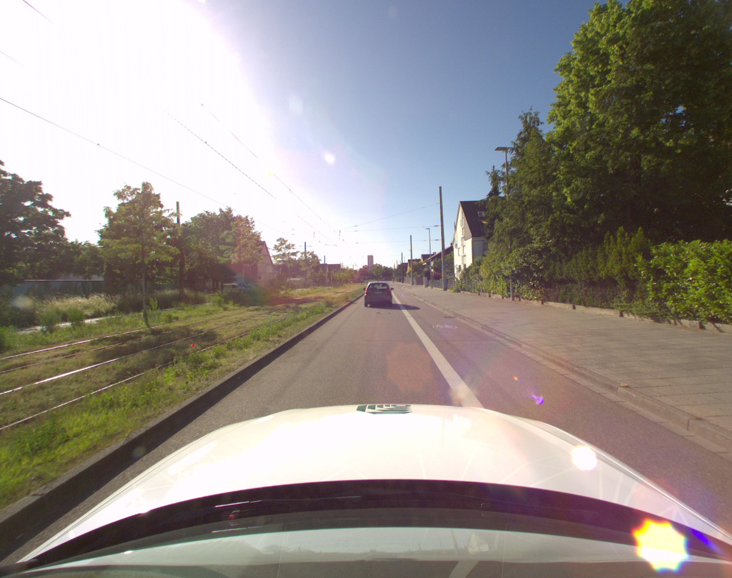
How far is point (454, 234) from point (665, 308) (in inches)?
1844

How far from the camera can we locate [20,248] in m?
23.2

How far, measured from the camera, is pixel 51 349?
8808mm

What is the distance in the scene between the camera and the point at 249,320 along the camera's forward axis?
13.6m

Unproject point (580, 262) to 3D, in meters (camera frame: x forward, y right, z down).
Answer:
(11.40, 7.61, -0.92)

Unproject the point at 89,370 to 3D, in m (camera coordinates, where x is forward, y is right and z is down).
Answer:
(6.22, -4.95, 1.43)

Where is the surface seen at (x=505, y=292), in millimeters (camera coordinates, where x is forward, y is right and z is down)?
(19548, 8377, 238)

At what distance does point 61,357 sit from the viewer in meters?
7.43

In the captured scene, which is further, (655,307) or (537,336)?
(655,307)

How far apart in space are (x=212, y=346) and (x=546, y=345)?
296 inches

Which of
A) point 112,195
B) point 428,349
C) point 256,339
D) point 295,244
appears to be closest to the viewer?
point 428,349

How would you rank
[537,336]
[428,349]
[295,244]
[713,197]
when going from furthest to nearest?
[295,244], [713,197], [537,336], [428,349]

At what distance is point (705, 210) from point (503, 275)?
887 cm

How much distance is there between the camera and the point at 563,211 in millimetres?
11865

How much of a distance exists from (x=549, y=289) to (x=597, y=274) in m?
4.01

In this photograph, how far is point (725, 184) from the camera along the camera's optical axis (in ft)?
33.3

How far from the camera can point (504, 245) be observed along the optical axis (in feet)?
58.2

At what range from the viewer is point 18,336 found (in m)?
9.49

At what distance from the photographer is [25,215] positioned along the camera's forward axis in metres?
23.2

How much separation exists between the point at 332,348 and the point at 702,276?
844cm

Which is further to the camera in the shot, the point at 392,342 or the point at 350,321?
the point at 350,321

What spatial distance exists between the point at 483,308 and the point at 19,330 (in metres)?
16.0

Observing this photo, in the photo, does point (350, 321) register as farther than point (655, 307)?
Yes
